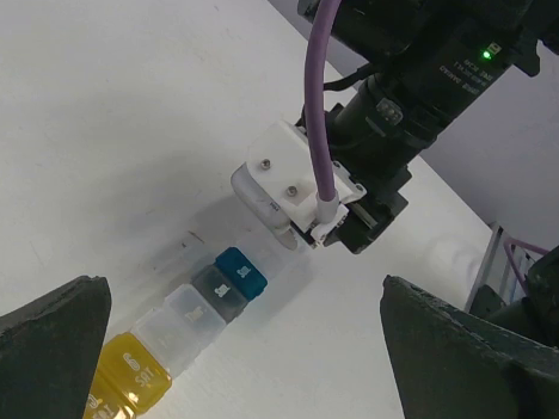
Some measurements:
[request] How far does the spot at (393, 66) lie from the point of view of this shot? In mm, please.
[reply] 281 mm
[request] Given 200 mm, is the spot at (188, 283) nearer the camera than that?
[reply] Nope
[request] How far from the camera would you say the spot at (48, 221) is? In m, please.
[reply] 0.295 m
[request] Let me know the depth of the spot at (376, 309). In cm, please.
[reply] 44.4 cm
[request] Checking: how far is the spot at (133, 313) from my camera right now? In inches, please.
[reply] 11.5 in
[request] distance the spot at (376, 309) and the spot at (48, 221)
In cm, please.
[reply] 29.7 cm
